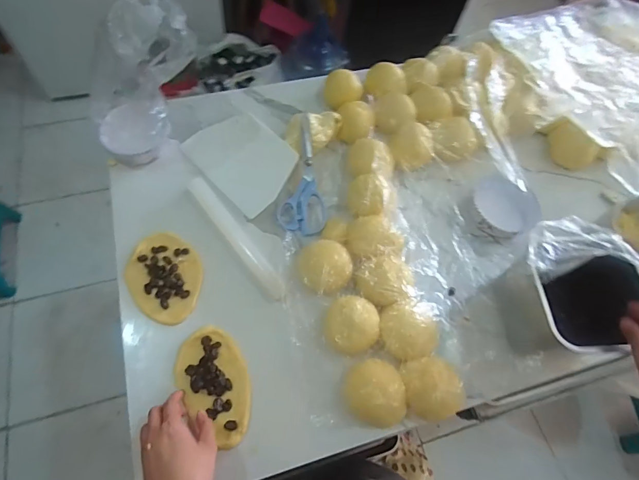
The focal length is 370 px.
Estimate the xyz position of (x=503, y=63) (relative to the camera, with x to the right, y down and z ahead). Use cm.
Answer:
(32.7, -31.3, 67.7)

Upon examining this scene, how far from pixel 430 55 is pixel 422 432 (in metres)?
1.08

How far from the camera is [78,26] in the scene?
1.36m

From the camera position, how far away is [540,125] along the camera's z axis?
0.52m

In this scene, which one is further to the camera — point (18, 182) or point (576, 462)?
point (18, 182)

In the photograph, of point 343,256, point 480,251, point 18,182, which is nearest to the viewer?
point 343,256

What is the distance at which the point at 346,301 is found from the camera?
0.47 metres

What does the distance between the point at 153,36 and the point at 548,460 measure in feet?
6.81

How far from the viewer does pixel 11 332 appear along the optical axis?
1251mm

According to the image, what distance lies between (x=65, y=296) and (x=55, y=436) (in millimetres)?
480

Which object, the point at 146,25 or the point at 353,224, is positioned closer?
the point at 353,224

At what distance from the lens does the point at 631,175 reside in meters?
0.61

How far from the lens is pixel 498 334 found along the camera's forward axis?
0.51 m

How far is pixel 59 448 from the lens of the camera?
1123 millimetres

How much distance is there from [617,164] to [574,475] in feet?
3.44

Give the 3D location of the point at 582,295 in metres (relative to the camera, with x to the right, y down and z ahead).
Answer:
(0.340, 0.072, 0.495)

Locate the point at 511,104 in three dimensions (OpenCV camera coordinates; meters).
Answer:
(0.302, -0.214, 0.600)

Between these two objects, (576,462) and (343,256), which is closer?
(343,256)

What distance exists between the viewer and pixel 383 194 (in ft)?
1.79

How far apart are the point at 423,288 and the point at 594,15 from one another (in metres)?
0.69

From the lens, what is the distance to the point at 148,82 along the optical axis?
5.019ft

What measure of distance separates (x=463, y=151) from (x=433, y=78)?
153 millimetres

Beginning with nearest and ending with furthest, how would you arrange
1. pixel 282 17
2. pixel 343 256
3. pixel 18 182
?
pixel 343 256 → pixel 18 182 → pixel 282 17
